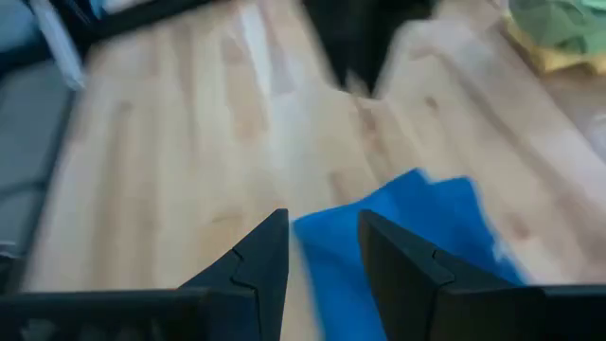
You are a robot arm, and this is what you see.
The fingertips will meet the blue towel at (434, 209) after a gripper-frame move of 0.10 metres right, 0.06 metres down and 0.13 metres forward.
